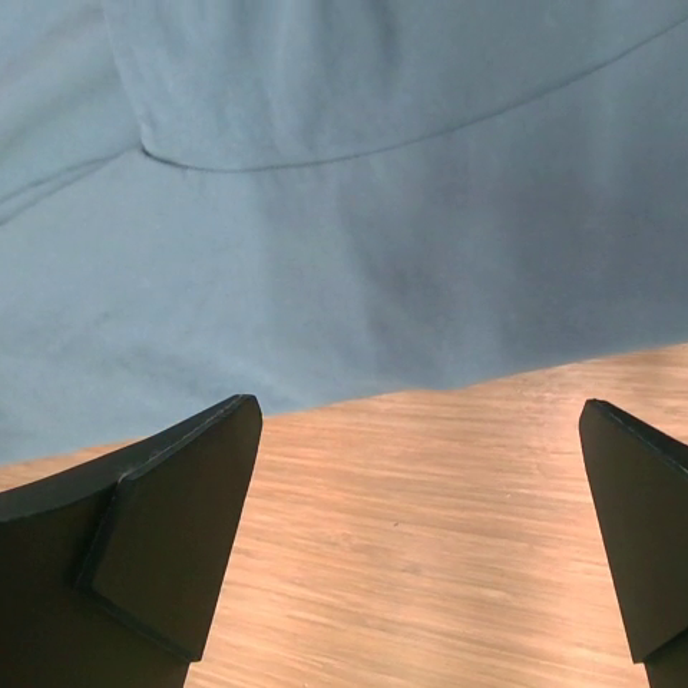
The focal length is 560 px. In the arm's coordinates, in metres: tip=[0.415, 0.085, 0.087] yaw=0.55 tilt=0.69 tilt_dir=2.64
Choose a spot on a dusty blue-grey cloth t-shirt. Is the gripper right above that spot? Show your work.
Dusty blue-grey cloth t-shirt: at (301, 204)
Where the gripper would land: (489, 341)
Error right in the image ≈ -0.079 m
Error up in the image ≈ 0.049 m
Image right, in the arm's axes = (cos(yaw), sin(yaw)) = (cos(0.55), sin(0.55)) = (0.853, 0.523)
Image up, in the arm's axes = (-sin(yaw), cos(yaw)) = (-0.523, 0.853)
Move = error right × image right + error up × image up = -0.079 × (0.853, 0.523) + 0.049 × (-0.523, 0.853) = (-0.093, 0.000) m
New position = tip + move = (0.415, 0.085) + (-0.093, 0.000) = (0.322, 0.085) m
Distance to move = √((-0.093)² + 0.000²) = 0.093 m
Lined up (within 0.02 m)? 0.093 ≥ 0.02, so no
